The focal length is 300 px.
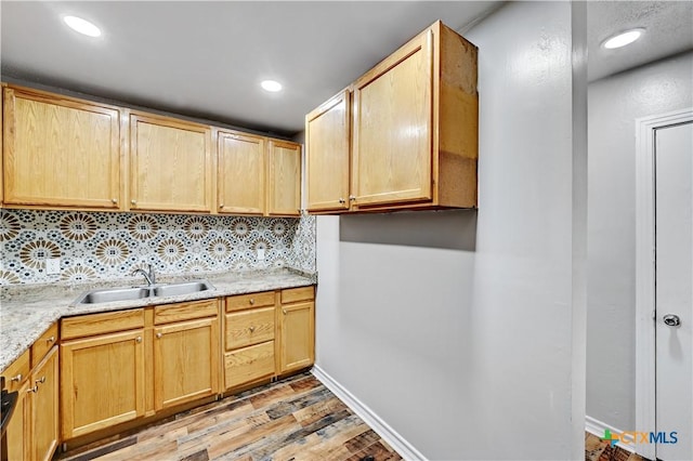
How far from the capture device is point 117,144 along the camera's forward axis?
2164 mm

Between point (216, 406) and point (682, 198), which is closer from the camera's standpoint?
point (682, 198)

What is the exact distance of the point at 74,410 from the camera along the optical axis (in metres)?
1.80

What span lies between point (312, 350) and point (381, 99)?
7.36ft

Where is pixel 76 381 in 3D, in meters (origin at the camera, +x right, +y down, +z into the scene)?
(-1.63, 0.91, 1.81)

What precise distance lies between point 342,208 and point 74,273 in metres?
2.14

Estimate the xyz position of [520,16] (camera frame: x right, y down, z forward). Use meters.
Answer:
(0.72, -0.89, 1.25)

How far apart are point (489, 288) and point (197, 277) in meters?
2.46

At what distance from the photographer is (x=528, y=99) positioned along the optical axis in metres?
1.22

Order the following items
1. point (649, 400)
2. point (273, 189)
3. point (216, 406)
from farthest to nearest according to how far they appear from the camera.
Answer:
point (273, 189) > point (216, 406) > point (649, 400)

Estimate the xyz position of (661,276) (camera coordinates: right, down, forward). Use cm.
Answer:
(180, 26, 172)

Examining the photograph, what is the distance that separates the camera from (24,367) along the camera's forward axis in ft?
4.24

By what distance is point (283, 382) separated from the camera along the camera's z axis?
2.63m

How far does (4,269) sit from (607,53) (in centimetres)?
401

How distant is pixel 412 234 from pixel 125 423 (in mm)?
2233

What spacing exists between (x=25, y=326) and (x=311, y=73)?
2.07 m

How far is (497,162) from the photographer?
1329 mm

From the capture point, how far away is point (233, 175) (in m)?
2.66

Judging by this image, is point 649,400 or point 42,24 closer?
point 42,24

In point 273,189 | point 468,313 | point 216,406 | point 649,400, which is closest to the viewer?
point 468,313

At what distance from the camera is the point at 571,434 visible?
1090 mm

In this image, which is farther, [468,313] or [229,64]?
[229,64]

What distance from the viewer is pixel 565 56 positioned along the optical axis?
1099mm
